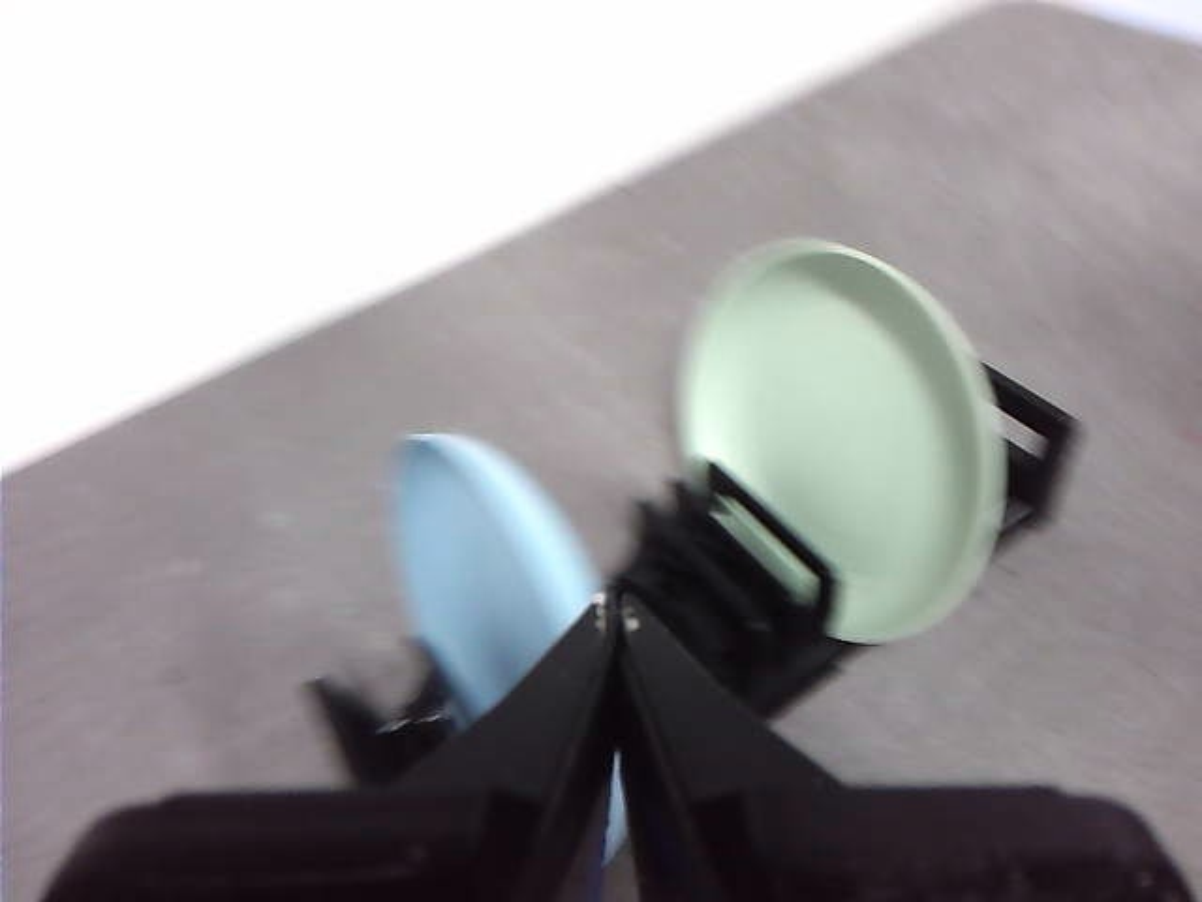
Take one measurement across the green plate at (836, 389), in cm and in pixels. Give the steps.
Physical span ≈ 19.9 cm
Edges: (727, 274), (974, 579)
Span in the image = √((974 − 727)² + (579 − 274)²) = 392 px
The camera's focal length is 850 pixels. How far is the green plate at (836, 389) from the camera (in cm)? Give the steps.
Depth = focal length × physical span ÷ span in the image = 850 × 19.9 ÷ 392 = 43.2 cm
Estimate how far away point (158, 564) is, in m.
0.588
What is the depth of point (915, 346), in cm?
41.1
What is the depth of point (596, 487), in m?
0.572
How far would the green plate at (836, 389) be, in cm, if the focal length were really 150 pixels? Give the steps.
Depth = focal length × physical span ÷ span in the image = 150 × 19.9 ÷ 392 = 7.6 cm
